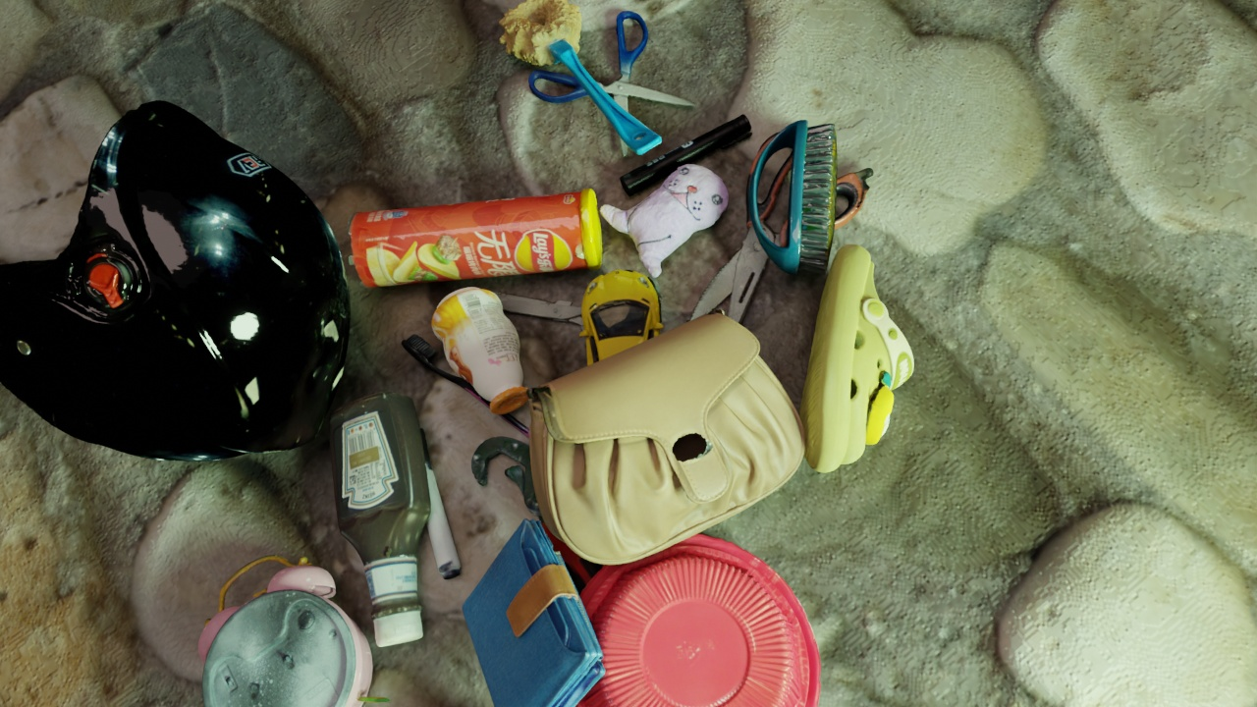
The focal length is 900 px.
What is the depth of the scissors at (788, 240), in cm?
79.3
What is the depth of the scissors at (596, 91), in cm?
87.7
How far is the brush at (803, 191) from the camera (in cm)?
76.4
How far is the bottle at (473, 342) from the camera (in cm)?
75.8
